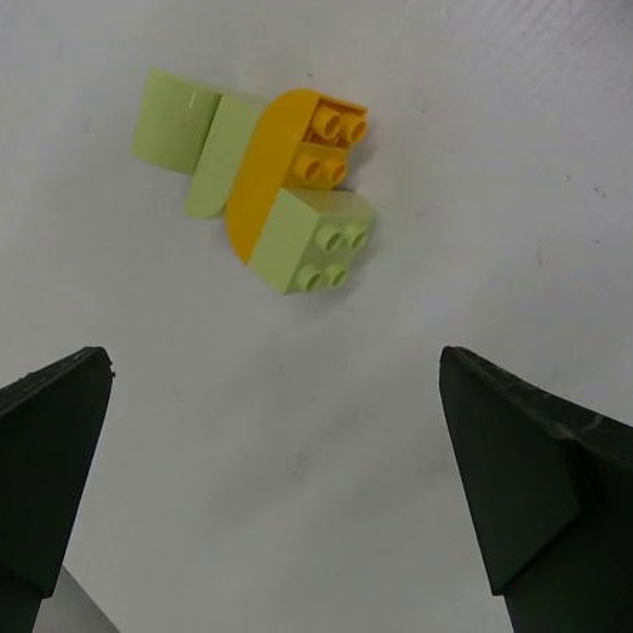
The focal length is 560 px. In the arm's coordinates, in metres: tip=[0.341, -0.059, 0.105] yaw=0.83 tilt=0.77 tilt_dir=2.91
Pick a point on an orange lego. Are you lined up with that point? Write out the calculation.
Orange lego: pixel (305, 134)
Spot straight below the gripper: (371, 290)
Offset right in the picture: about -0.010 m
Offset up in the picture: about 0.060 m
Picture right, in the arm's axes = (cos(yaw), sin(yaw)) = (cos(0.83), sin(0.83)) = (0.675, 0.738)
Picture up, in the arm's axes = (-sin(yaw), cos(yaw)) = (-0.738, 0.675)
Move = offset right * picture right + offset up * picture up = -0.010 * (0.675, 0.738) + 0.060 * (-0.738, 0.675) = (-0.051, 0.033) m
Goal = tip + move = (0.341, -0.059) + (-0.051, 0.033) = (0.290, -0.026) m
Distance to move = sqrt((-0.051)^2 + 0.033^2) = 0.061 m
Lined up (within 0.02 m)? 0.061 >= 0.02, so no
